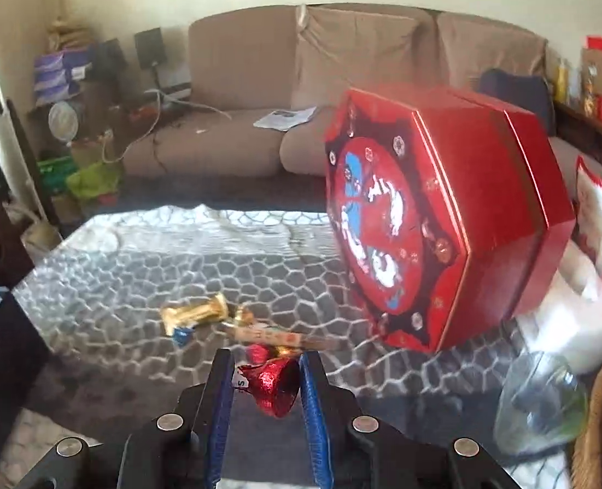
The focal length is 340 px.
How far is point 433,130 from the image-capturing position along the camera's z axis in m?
0.217

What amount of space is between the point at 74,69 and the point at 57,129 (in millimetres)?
366

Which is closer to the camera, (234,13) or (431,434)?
(431,434)

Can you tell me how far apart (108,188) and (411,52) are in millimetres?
1468

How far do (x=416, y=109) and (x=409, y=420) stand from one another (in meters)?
0.274

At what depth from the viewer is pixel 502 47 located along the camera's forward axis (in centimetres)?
111.4

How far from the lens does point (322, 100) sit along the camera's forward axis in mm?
1330

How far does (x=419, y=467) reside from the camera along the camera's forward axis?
0.065 m

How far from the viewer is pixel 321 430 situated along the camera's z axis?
0.076 metres

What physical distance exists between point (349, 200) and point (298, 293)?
0.146m

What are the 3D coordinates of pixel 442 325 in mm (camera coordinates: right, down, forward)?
(114, 62, 247)

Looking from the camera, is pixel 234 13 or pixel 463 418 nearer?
pixel 463 418

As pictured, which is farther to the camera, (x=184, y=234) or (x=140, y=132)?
(x=140, y=132)

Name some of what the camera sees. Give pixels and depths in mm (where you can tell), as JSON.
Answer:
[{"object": "red foil bell sweet", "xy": [274, 385], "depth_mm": 113}, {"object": "red octagonal gift box", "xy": [443, 232], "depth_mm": 221}, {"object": "gold-wrapped sweet", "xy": [194, 317], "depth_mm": 395}, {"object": "glass dish", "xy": [542, 401]}, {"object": "white box", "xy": [585, 303]}, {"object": "long paper-wrapped sweet", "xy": [285, 339], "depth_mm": 353}]

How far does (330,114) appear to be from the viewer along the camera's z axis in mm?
1178

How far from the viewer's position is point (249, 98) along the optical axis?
1442 mm

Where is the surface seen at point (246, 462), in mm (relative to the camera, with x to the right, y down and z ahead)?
(-45, 196, 255)

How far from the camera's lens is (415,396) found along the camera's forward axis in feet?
1.002
